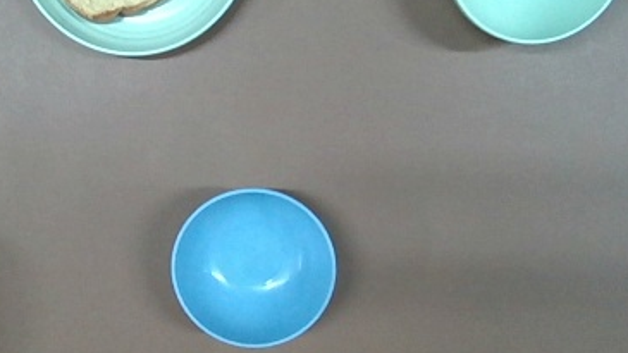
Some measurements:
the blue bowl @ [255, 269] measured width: 5 inches
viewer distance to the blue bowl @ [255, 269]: 23 inches
